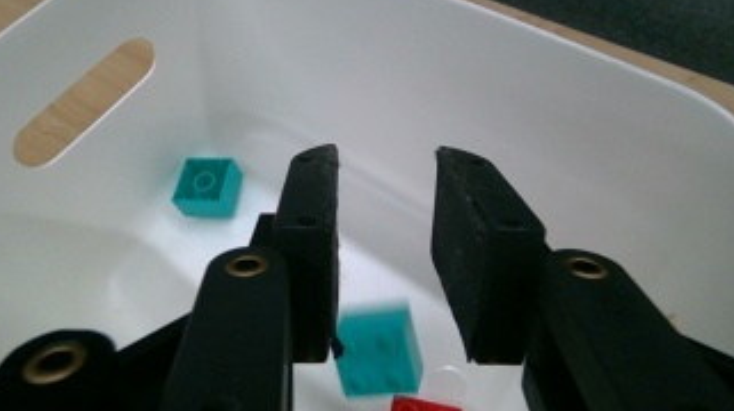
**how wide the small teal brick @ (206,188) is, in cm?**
3.6

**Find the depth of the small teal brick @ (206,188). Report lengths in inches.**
11.8

